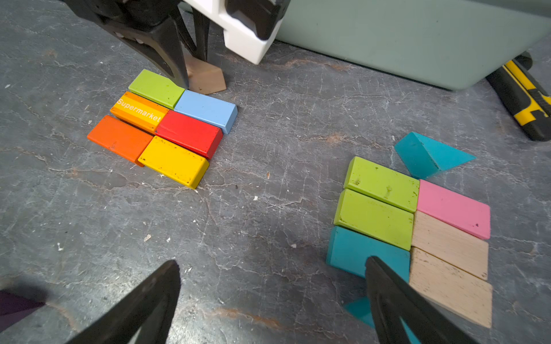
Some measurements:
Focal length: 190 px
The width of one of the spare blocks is 3.0 cm.
